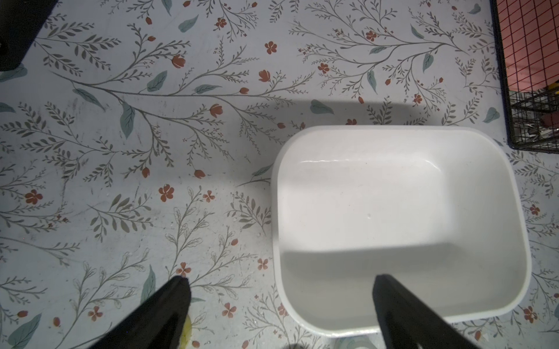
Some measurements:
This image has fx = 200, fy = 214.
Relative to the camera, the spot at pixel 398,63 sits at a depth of 28.2 centimetres.
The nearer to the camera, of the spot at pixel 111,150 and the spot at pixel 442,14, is the spot at pixel 111,150.
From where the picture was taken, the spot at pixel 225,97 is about 24.3 centimetres away.
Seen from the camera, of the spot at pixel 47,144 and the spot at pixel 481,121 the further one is the spot at pixel 481,121.
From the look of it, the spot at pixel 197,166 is 22.7 centimetres from the camera.
